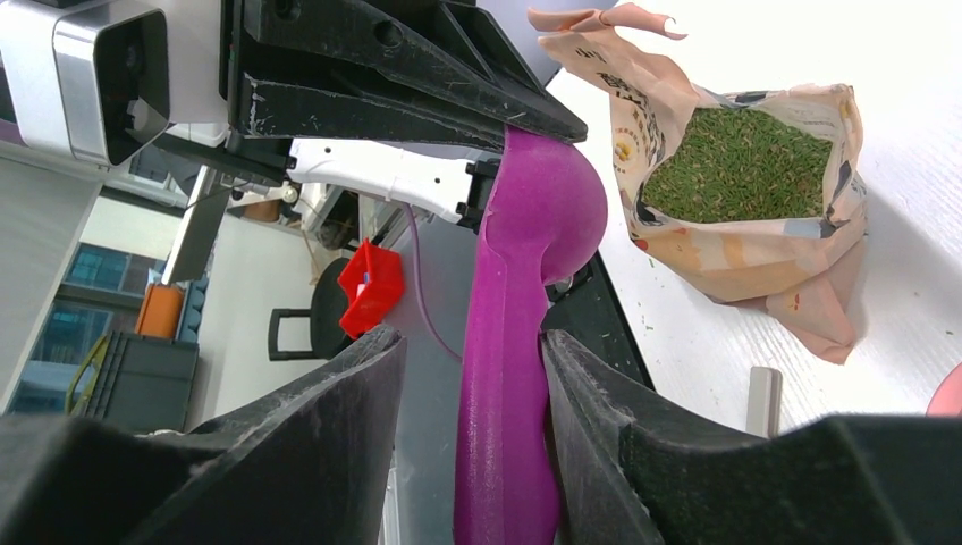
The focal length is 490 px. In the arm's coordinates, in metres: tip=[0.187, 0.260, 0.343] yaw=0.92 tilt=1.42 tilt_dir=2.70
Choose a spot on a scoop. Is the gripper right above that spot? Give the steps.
Scoop: pixel (546, 212)
Spot straight below the gripper: (870, 424)
Error right in the image ≈ 0.022 m (measured parallel to the ground, though from here the point appears left of the landing spot)
Error up in the image ≈ 0.038 m
Image right, in the arm's axes = (cos(yaw), sin(yaw)) = (cos(0.92), sin(0.92)) = (0.606, 0.796)
Image up, in the arm's axes = (-sin(yaw), cos(yaw)) = (-0.796, 0.606)
Move = error right · image right + error up · image up = 0.022 · (0.606, 0.796) + 0.038 · (-0.796, 0.606) = (-0.017, 0.041) m
Goal = tip + move = (0.187, 0.260) + (-0.017, 0.041) = (0.170, 0.301) m
Length of the move = √((-0.017)² + 0.041²) = 0.044 m
Lined up (within 0.02 m)? 0.044 ≥ 0.02, so no
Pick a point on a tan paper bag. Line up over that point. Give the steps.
Tan paper bag: pixel (773, 266)
Spot straight below the gripper: (870, 424)
Error right in the image ≈ -0.003 m
Error up in the image ≈ 0.097 m
Image right, in the arm's axes = (cos(yaw), sin(yaw)) = (cos(0.92), sin(0.92)) = (0.606, 0.796)
Image up, in the arm's axes = (-sin(yaw), cos(yaw)) = (-0.796, 0.606)
Move = error right · image right + error up · image up = -0.003 · (0.606, 0.796) + 0.097 · (-0.796, 0.606) = (-0.079, 0.056) m
Goal = tip + move = (0.187, 0.260) + (-0.079, 0.056) = (0.108, 0.316) m
Length of the move = √((-0.079)² + 0.056²) = 0.097 m
Already lined up (within 0.02 m)? 0.097 ≥ 0.02, so no
